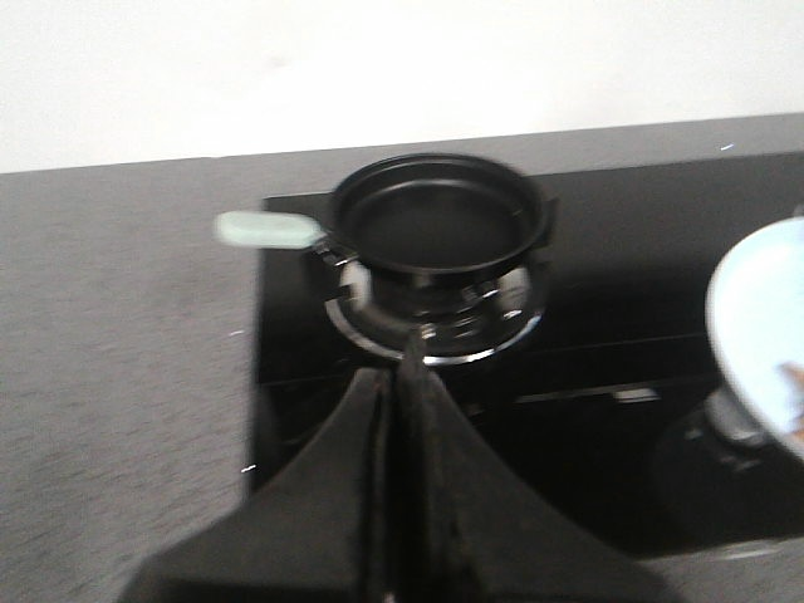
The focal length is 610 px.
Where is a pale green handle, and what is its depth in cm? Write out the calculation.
Location: (241, 229)
Endpoints: (215, 229), (320, 229)
Span in pixels = 320 - 215 = 105 px
Actual span ≈ 6.9 cm
Depth = focal length * actual span / span in pixels = 610 * 6.9 / 105 = 40.1 cm
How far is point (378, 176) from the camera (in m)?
0.510
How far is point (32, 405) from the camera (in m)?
0.432
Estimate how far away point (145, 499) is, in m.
0.375
